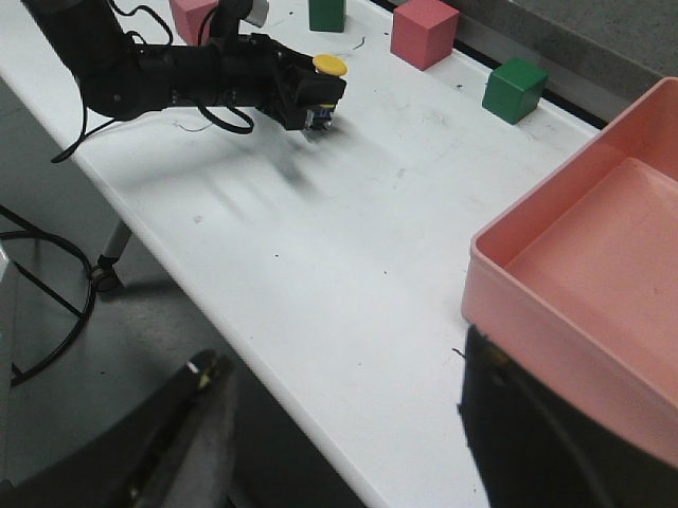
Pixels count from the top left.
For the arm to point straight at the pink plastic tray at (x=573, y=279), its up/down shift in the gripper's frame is 13.3 cm down.
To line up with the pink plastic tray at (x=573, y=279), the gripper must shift right.
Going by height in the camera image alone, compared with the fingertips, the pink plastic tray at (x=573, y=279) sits higher.
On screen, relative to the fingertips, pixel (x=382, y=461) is lower.
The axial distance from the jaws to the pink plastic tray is 34.6 cm.
